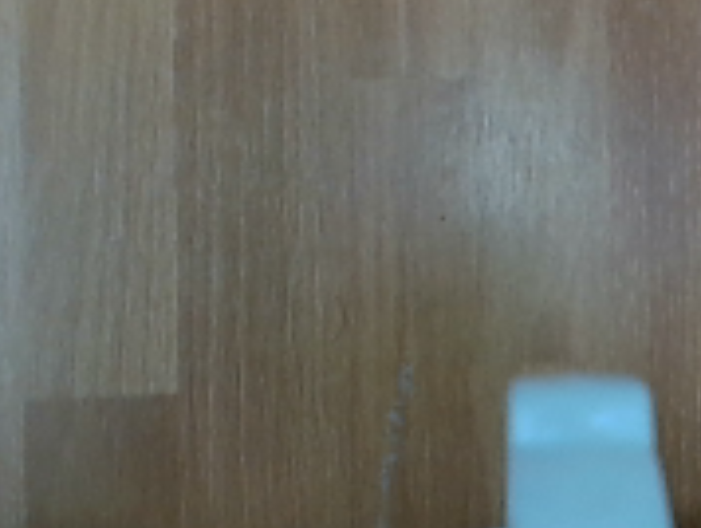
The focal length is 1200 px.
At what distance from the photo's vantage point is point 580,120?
22.7 cm

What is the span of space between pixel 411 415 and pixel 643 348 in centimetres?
4.6

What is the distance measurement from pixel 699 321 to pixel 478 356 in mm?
43

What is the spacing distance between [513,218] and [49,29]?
0.300ft

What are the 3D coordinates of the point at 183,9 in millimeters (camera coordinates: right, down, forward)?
(-30, -47, 228)

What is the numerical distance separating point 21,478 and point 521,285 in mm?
98

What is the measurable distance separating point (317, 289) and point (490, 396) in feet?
0.126

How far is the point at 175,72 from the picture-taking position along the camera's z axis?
228mm

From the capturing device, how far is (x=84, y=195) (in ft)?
0.747

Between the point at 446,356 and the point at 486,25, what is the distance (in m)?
0.063

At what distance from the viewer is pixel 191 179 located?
0.746ft

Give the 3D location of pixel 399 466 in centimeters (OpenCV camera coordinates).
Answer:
(0.9, 3.8, 22.7)

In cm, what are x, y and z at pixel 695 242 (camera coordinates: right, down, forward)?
(6.6, -0.4, 22.7)

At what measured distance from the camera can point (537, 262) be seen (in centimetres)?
22.7

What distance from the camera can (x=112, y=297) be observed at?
22.7cm

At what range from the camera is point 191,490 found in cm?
22.7

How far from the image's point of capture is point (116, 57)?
228 mm

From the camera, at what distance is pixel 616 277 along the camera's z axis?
0.227 m
